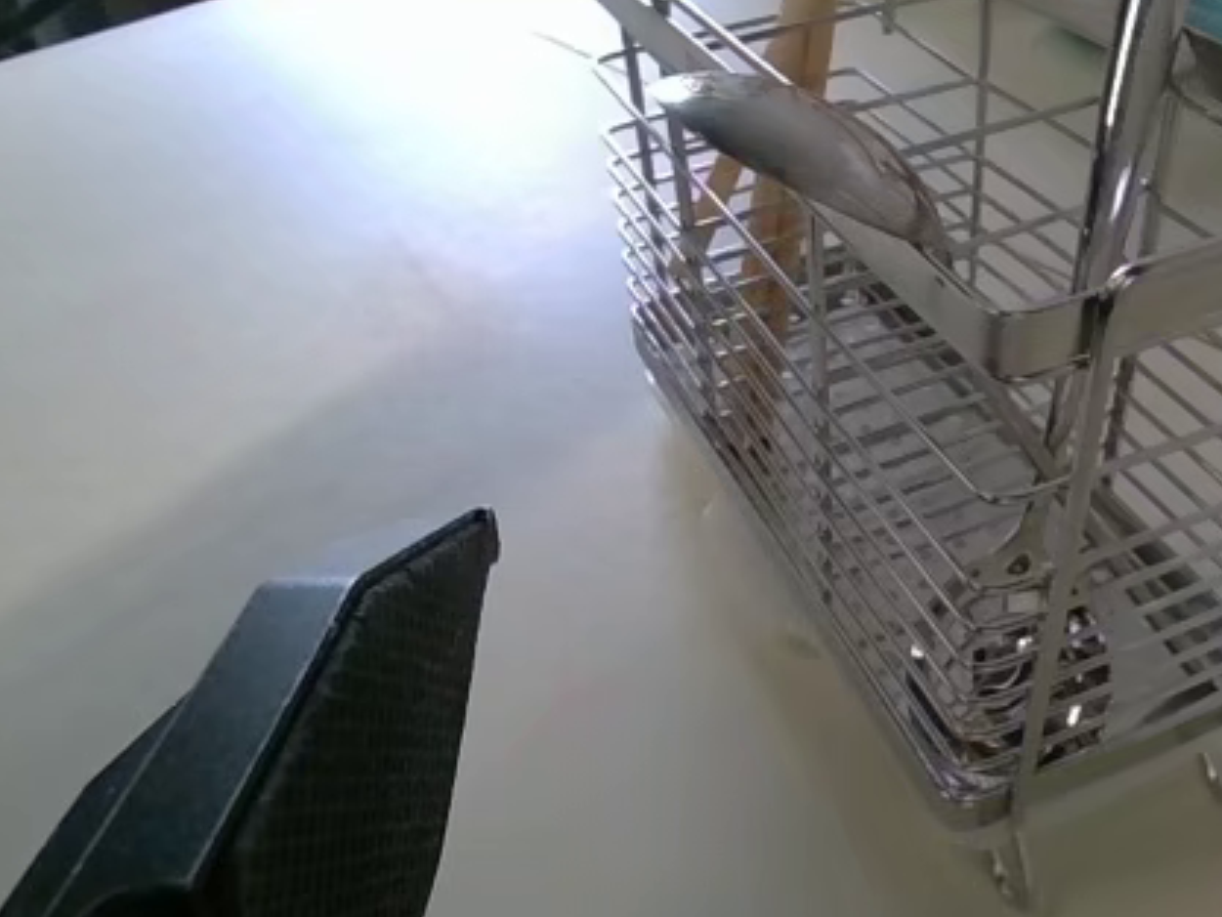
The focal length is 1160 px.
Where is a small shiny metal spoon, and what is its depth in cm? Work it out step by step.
Position in the image: (775, 127)
Edge pixels: (679, 73), (941, 223)
Size in the image = √((941 − 679)² + (223 − 73)²) = 302 px
Actual size ≈ 4.6 cm
Depth = focal length × actual size ÷ size in the image = 1160 × 4.6 ÷ 302 = 17.7 cm
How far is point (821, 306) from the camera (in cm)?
21.9
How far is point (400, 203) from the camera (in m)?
0.500
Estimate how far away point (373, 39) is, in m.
0.646
